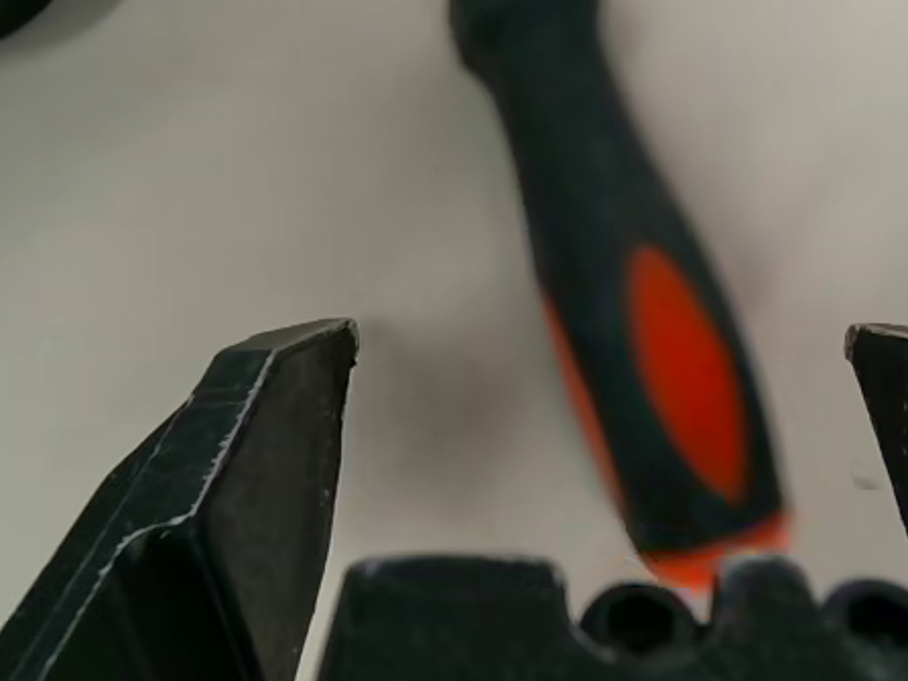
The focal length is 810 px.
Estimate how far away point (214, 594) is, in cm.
6.0
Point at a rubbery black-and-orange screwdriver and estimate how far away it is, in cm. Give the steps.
Location: (622, 328)
Edges: (529, 228), (664, 181)
Span in pixels = sqrt((664 - 529)**2 + (228 - 181)**2) = 143 px
Real span ~ 1.9 cm
Depth = focal length * real span / span in pixels = 810 * 1.9 / 143 = 10.8 cm
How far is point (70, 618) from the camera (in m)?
0.053
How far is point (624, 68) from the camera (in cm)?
12.0
